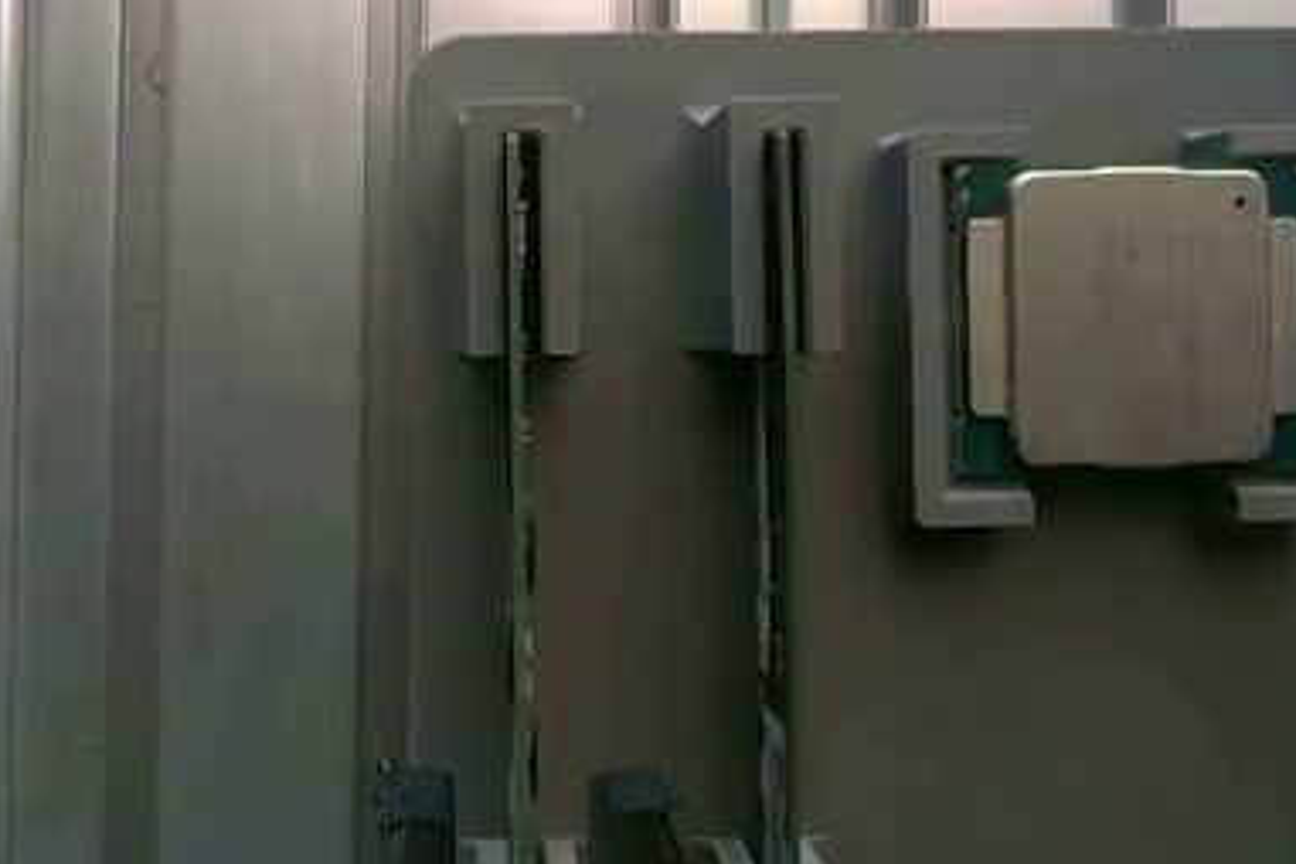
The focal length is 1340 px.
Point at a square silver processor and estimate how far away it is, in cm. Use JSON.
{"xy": [1144, 297], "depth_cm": 19.1}
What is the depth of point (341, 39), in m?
0.21
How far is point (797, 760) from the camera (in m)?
0.18
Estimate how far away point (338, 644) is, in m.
0.21
